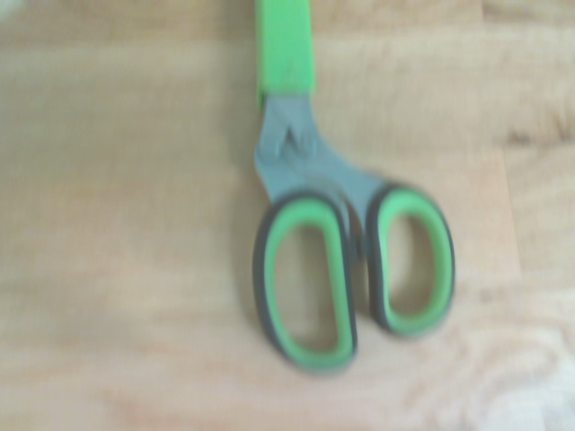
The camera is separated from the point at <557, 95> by 23 centimetres.
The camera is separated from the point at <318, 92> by 22 centimetres.
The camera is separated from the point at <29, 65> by 21 centimetres.
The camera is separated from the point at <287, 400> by 20 centimetres.
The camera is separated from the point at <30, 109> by 21 centimetres.
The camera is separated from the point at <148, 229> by 20 centimetres.
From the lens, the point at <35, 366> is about 19 centimetres away.
